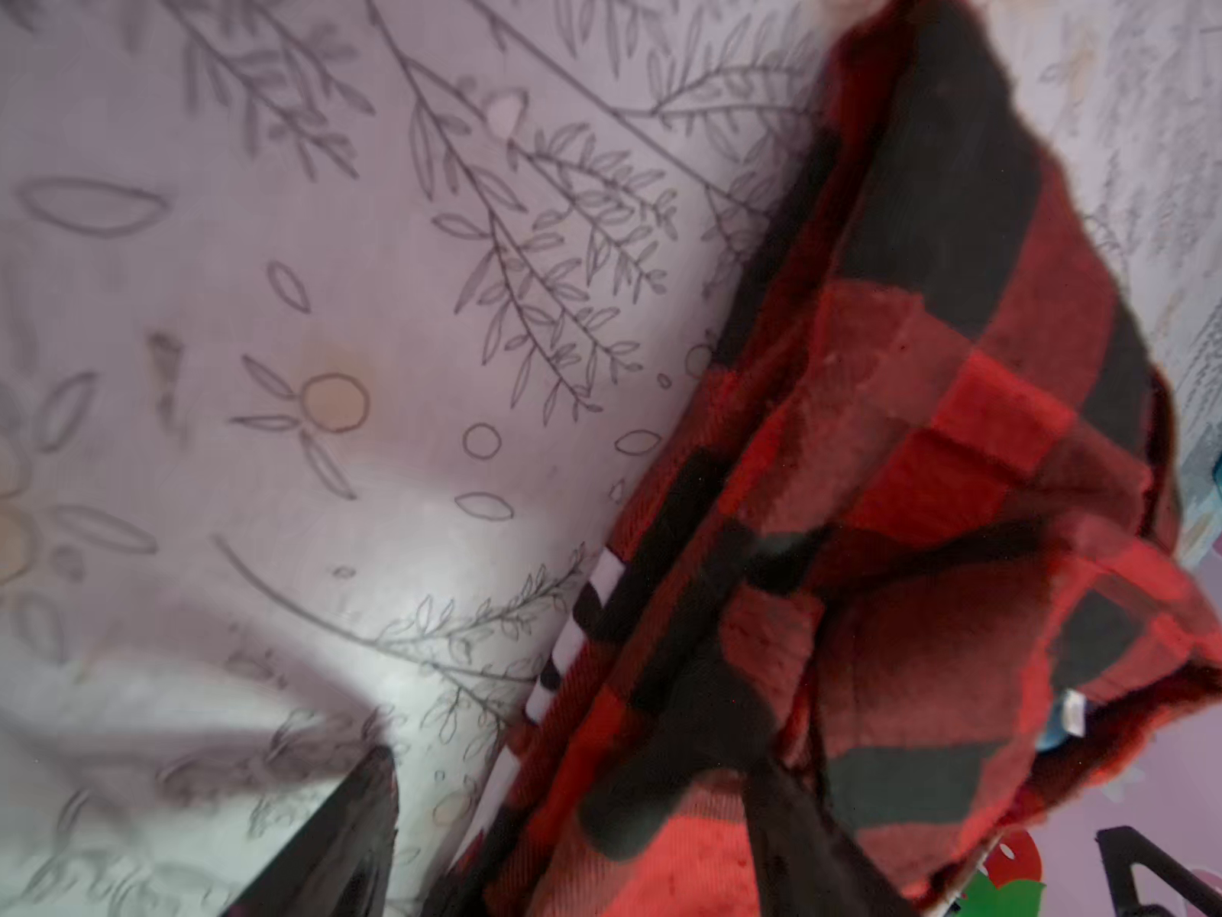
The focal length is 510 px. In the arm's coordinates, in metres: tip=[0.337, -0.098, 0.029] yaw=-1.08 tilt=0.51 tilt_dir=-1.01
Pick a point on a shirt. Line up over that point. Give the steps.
Shirt: at (934, 445)
Going straight down, the gripper lands at: (572, 773)
Offset right in the image ≈ 0.070 m
Offset up in the image ≈ 0.051 m
Image right, in the arm's axes = (cos(yaw), sin(yaw)) = (cos(-1.08), sin(-1.08)) = (0.471, -0.882)
Image up, in the arm's axes = (-sin(yaw), cos(yaw)) = (0.882, 0.471)
Move = offset right × image right + offset up × image up = 0.070 × (0.471, -0.882) + 0.051 × (0.882, 0.471) = (0.078, -0.038) m
New position = tip + move = (0.337, -0.098) + (0.078, -0.038) = (0.415, -0.136) m
Distance to move = √(0.078² + (-0.038)²) = 0.087 m
Lined up before the move (within 0.02 m)? 0.087 ≥ 0.02, so no
